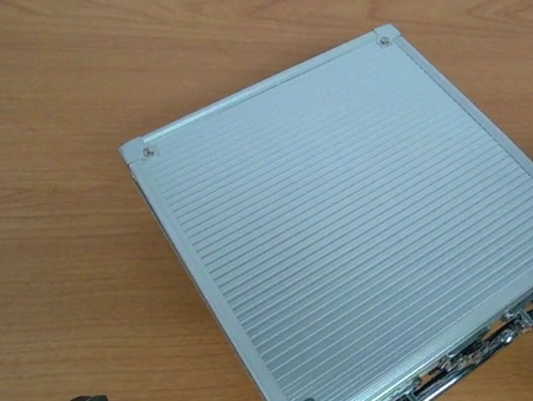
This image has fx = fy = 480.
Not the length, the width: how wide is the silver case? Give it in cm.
Close to 20.0cm.
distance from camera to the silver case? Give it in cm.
Depth: 26.8cm.
